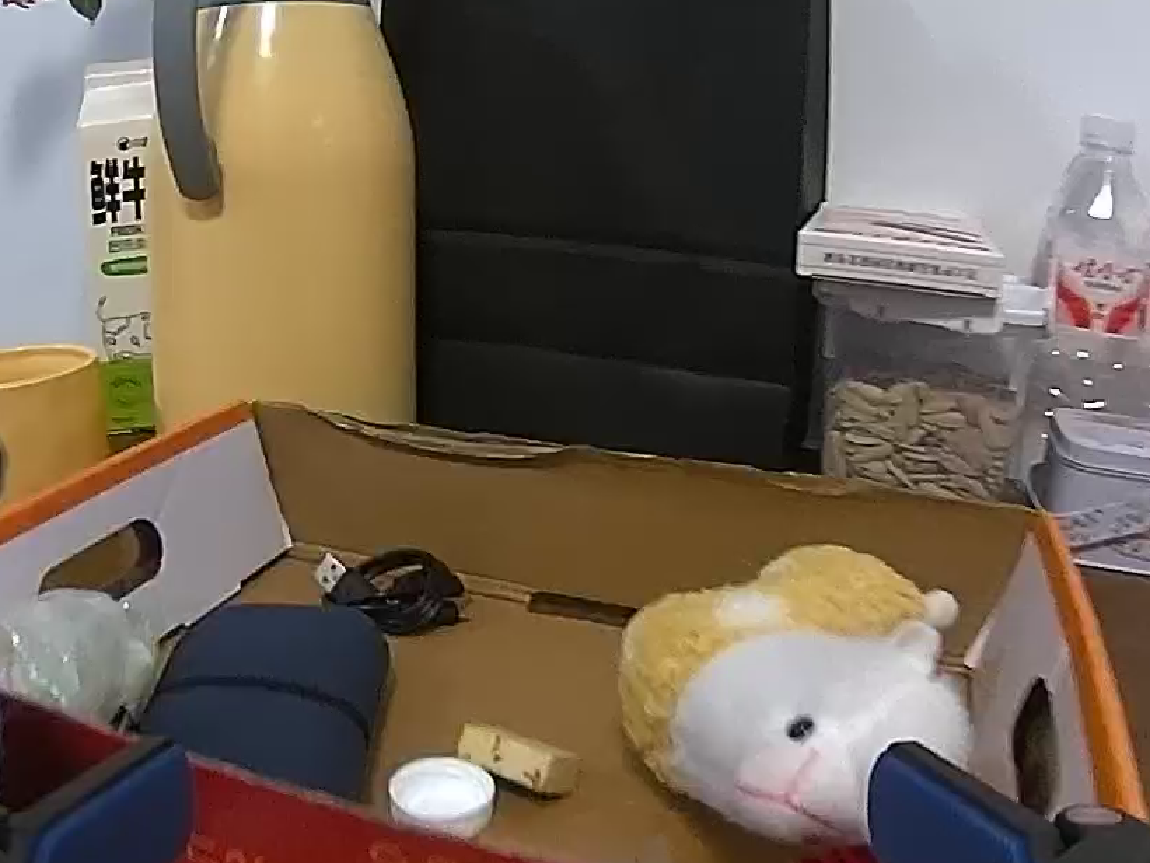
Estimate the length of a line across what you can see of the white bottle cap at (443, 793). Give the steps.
True size ≈ 3.1 cm
Opposite edges: (388, 783), (494, 804)
Size in the image = sqrt((494 - 388)^2 + (804 - 783)^2) = 108 px
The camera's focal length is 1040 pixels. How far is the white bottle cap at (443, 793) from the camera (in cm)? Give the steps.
Distance = focal length * true size / size in the image = 1040 * 3.1 / 108 = 29.9 cm
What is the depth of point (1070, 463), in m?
0.47
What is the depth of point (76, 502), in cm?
33.8
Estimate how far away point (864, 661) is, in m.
0.24
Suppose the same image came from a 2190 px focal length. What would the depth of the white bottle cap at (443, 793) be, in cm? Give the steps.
Distance = focal length * true size / size in the image = 2190 * 3.1 / 108 = 62.9 cm
